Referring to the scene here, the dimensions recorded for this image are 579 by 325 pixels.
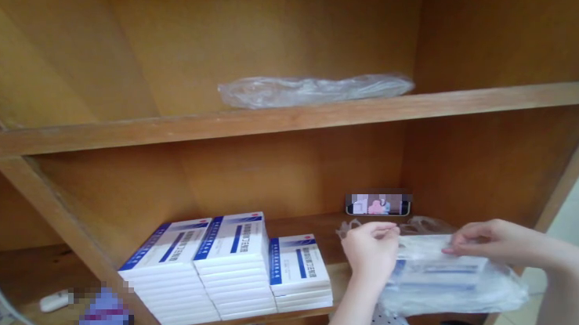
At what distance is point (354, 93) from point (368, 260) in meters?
0.251

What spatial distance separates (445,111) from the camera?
242 mm

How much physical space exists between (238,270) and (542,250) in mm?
320

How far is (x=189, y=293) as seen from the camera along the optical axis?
0.280 m

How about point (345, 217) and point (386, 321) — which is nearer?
point (386, 321)

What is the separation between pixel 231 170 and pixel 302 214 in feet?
0.754

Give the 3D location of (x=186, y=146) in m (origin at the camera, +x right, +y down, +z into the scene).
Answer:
(-0.221, -0.040, 0.594)

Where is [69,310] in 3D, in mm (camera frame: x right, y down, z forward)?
(-354, 308, 356)

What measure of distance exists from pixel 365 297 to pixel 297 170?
1.425 feet

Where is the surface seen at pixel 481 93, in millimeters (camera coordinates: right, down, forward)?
(166, -76, 242)

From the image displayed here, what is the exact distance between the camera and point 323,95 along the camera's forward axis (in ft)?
1.031

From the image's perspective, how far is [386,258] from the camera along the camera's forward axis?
0.263 m

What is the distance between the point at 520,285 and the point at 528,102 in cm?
32.0

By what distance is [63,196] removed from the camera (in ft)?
0.792

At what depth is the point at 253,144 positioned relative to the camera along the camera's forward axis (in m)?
0.616

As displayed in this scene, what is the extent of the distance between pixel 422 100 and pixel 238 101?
0.681 feet

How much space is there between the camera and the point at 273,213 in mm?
654

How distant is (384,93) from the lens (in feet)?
1.123

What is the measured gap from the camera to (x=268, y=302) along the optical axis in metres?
0.298
